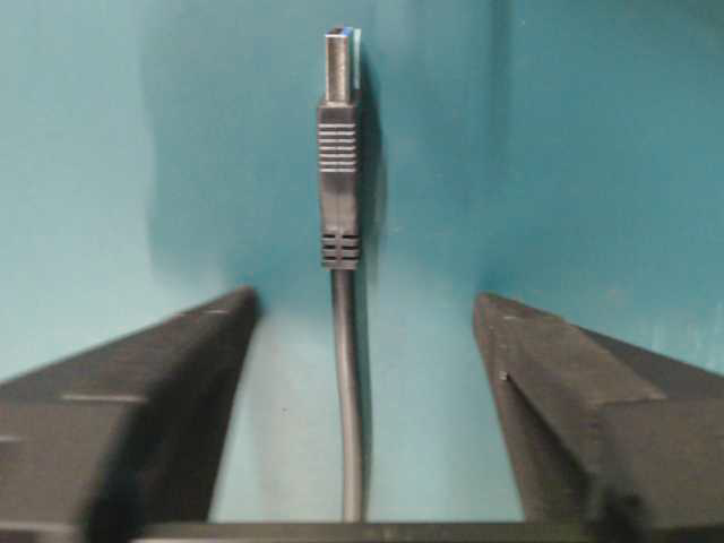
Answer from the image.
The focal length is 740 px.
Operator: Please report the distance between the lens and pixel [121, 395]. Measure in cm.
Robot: 9.5 cm from the camera.
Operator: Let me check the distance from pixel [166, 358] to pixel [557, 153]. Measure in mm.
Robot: Estimated: 92 mm.
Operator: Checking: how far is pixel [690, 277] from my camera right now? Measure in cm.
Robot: Its depth is about 16.3 cm.
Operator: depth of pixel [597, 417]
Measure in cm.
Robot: 9.6 cm or so.
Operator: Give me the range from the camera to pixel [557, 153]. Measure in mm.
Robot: About 154 mm.
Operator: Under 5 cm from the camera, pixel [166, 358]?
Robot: No.
